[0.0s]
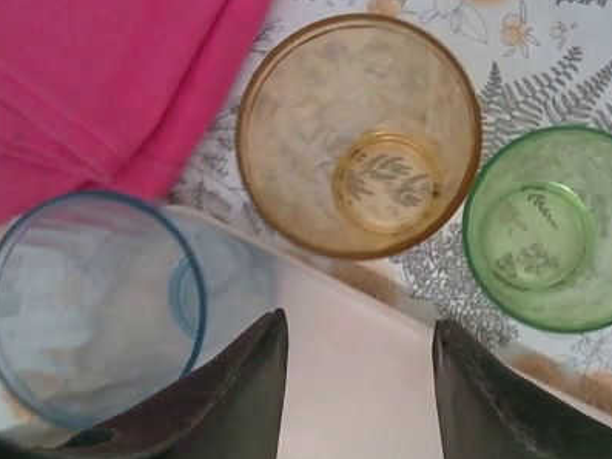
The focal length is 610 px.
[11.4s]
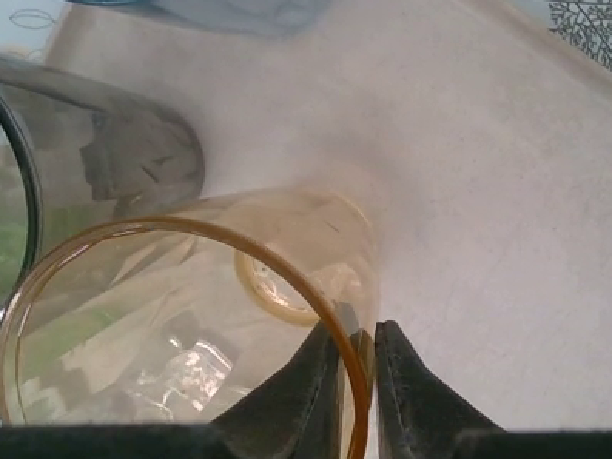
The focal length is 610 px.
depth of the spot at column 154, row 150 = 8.9 inches
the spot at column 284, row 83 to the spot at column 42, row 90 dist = 4.7 inches
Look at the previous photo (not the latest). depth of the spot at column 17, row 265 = 9.2 inches
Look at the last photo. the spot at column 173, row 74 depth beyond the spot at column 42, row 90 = 4.3 inches
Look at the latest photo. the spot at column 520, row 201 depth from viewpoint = 10.1 inches
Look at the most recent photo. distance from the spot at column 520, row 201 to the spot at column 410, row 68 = 2.9 inches
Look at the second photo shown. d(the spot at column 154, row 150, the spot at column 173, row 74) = 2.7 inches
